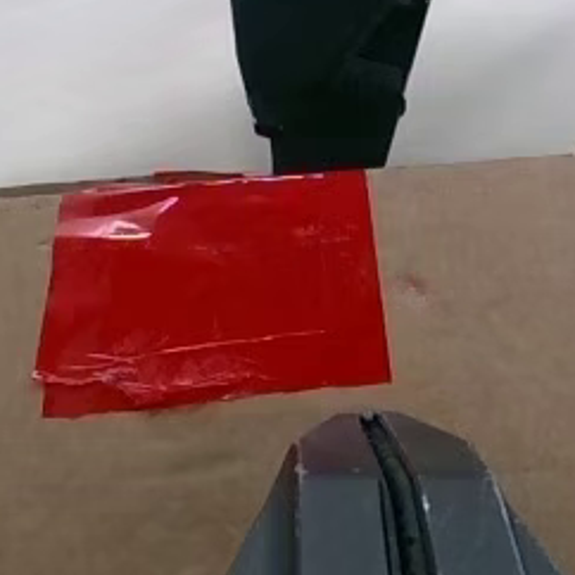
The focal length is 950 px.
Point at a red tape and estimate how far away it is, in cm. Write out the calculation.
Pixel: (231, 288)
Edges: (46, 307), (377, 273)
Span in pixels = √((377 − 46)² + (307 − 273)²) = 333 px
True span ≈ 4.3 cm
Depth = focal length × true span ÷ span in pixels = 950 × 4.3 ÷ 333 = 12.3 cm
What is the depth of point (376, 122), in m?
0.175
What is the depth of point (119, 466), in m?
0.106
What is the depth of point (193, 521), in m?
0.101
